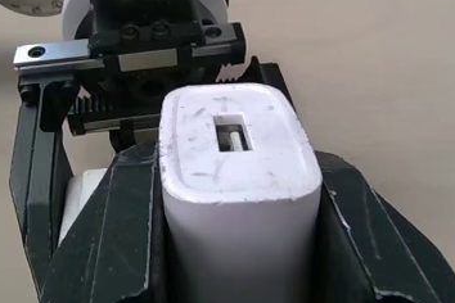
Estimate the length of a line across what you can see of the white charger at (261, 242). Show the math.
True span ~ 1.9 cm
Edges: (172, 244), (311, 242)
Span in pixels = sqrt((311 - 172)**2 + (244 - 242)**2) = 139 px
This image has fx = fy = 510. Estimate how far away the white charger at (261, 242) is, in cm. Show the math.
Depth = focal length * true span / span in pixels = 510 * 1.9 / 139 = 7.0 cm
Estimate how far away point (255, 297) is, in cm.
7.1
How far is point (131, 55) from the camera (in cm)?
15.4
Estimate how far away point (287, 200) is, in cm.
6.6
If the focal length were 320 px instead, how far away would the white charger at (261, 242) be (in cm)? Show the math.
Depth = focal length * true span / span in pixels = 320 * 1.9 / 139 = 4.4 cm
